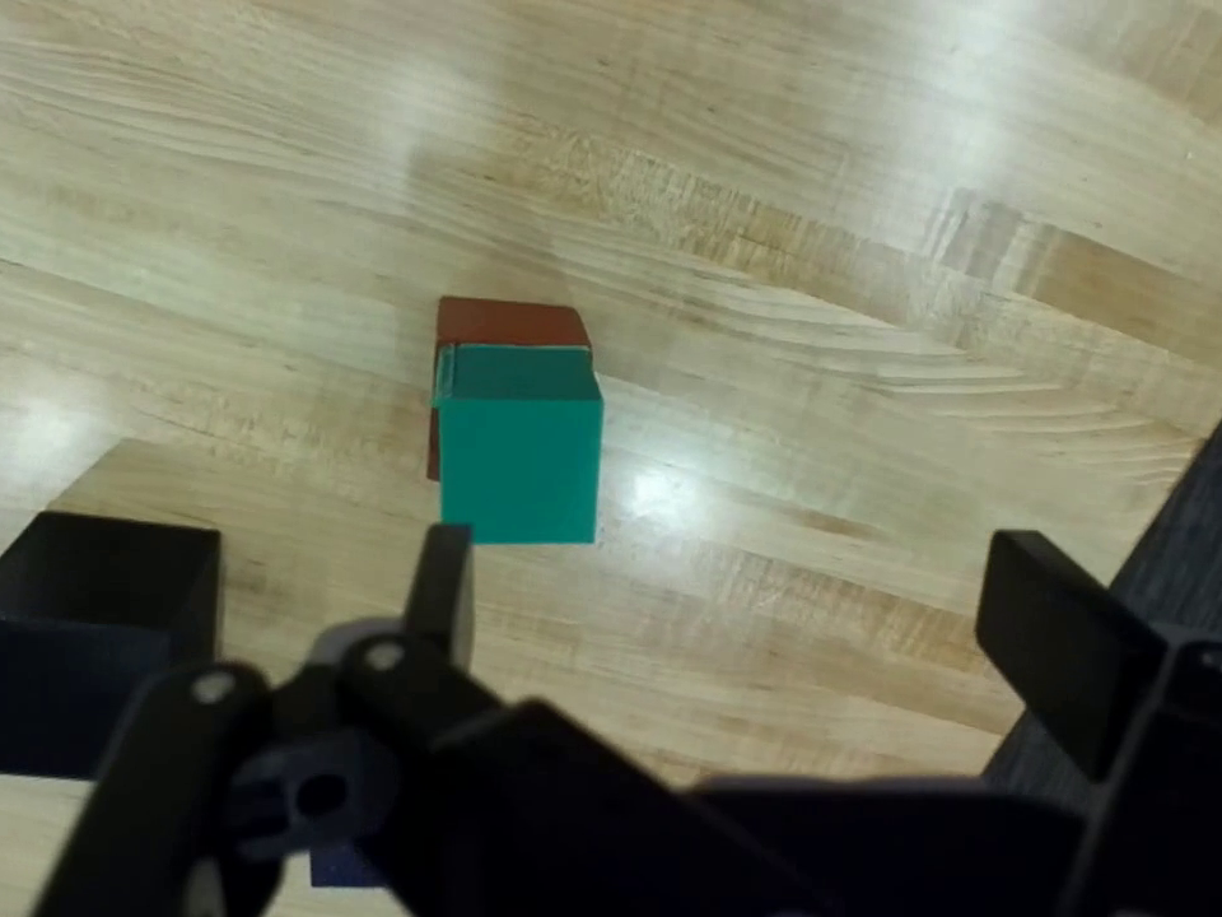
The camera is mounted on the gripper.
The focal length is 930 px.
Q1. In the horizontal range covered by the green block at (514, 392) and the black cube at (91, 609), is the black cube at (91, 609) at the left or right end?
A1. Left

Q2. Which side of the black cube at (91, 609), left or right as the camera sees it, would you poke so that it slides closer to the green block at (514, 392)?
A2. Left

